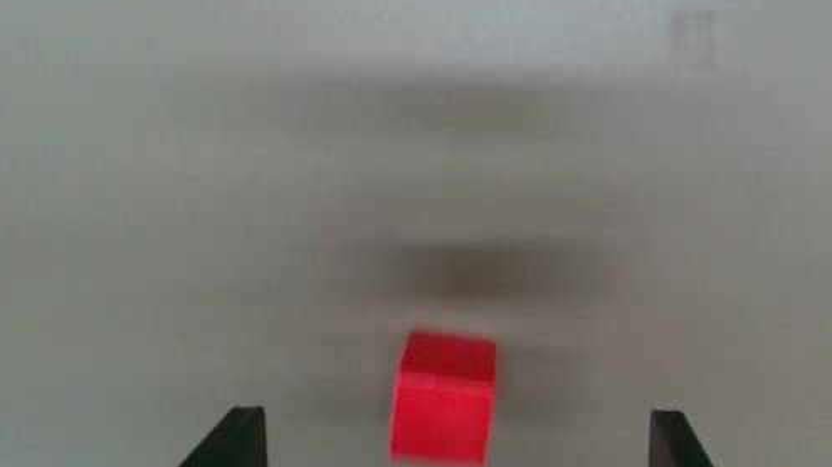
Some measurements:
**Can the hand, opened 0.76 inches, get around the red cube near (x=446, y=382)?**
nope

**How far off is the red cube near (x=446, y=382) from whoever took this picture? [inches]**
roughly 12.1 inches

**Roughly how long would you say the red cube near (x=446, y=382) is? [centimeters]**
roughly 6.5 centimeters

